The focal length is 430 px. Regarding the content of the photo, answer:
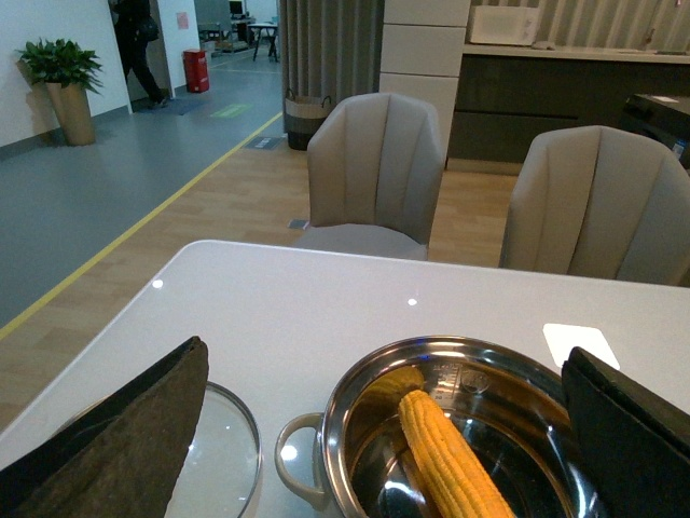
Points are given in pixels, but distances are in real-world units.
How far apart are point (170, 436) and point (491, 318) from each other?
67.5 centimetres

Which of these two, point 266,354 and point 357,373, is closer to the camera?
point 357,373

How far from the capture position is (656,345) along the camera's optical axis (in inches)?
25.67

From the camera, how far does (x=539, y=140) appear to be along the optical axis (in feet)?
3.805

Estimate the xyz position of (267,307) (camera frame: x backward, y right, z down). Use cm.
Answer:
(-71.3, -12.6, 6.9)

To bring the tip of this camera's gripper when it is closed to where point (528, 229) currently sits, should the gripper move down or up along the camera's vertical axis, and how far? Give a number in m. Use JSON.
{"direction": "up", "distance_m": 0.118}

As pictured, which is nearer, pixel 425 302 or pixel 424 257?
pixel 425 302

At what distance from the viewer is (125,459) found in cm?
6.9

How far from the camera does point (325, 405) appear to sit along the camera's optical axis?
1.752ft

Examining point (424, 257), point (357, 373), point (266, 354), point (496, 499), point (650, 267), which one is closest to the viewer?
point (496, 499)

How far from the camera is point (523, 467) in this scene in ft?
1.301

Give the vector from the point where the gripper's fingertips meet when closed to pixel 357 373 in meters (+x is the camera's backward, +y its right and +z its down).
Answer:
(-0.285, 0.003, 0.076)

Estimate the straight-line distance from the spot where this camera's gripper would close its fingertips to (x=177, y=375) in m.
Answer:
0.045

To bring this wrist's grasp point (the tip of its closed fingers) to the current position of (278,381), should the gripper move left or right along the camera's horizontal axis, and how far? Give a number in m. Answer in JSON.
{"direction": "left", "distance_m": 0.095}

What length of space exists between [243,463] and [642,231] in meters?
1.177

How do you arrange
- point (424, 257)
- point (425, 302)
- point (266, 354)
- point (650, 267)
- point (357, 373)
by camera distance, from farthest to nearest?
point (424, 257), point (650, 267), point (425, 302), point (266, 354), point (357, 373)

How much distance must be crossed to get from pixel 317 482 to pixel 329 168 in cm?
132.0

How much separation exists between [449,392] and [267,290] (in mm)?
414

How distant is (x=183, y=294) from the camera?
0.737 metres

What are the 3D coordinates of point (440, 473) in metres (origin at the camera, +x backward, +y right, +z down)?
(-0.350, 0.079, 0.170)

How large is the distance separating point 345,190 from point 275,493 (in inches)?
50.84

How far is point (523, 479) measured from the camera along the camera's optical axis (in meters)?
0.393

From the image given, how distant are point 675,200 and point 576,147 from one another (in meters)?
0.272

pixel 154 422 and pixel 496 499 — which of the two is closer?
pixel 154 422

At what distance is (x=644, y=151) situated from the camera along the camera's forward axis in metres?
1.126

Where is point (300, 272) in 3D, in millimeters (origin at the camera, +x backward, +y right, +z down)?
(-807, -81, 13)

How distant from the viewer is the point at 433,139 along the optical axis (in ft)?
4.596
